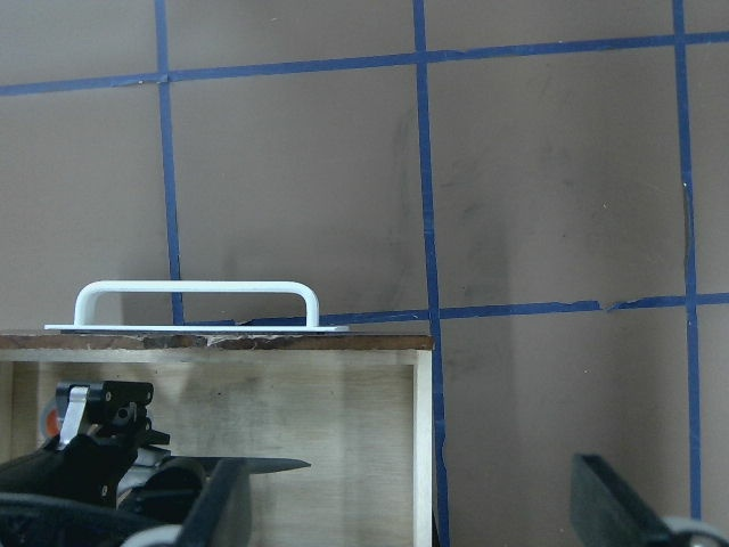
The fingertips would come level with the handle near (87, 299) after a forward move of 20.9 cm.
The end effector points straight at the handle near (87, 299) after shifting 20.7 cm left and 2.2 cm up.
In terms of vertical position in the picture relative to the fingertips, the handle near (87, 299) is further up.
